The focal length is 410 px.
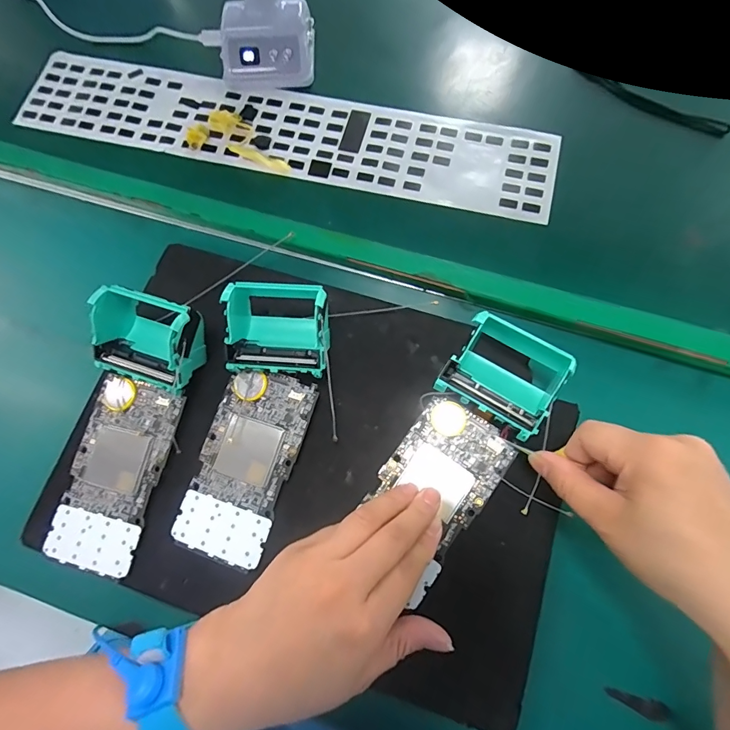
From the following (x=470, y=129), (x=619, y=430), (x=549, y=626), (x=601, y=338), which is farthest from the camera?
(x=470, y=129)

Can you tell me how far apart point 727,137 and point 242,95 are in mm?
410

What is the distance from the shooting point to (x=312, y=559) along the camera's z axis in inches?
8.76

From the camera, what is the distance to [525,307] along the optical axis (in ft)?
1.034

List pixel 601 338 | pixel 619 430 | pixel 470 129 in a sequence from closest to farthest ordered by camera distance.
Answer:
pixel 619 430, pixel 601 338, pixel 470 129

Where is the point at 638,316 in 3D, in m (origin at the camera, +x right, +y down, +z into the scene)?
(0.206, -0.037, 0.309)

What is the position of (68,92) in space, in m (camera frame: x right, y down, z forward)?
(-0.269, -0.248, 0.373)

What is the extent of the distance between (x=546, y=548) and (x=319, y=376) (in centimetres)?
18.9

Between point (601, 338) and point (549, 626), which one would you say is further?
point (601, 338)

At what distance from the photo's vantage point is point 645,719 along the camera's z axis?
25.2 centimetres

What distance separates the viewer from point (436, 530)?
0.852 feet

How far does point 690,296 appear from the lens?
30.8cm

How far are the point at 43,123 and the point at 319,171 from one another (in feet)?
0.833

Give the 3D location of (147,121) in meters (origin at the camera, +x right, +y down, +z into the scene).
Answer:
(-0.191, -0.214, 0.362)

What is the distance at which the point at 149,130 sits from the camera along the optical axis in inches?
14.16

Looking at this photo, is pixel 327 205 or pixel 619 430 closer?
pixel 619 430

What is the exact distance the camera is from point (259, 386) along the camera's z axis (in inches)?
11.61

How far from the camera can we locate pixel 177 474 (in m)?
0.288

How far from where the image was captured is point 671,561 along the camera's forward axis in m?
0.192

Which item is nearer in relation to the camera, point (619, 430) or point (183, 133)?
point (619, 430)

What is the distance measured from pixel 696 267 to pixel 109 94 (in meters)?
0.511

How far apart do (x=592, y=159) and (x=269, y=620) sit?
406 mm

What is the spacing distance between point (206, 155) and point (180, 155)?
0.023m
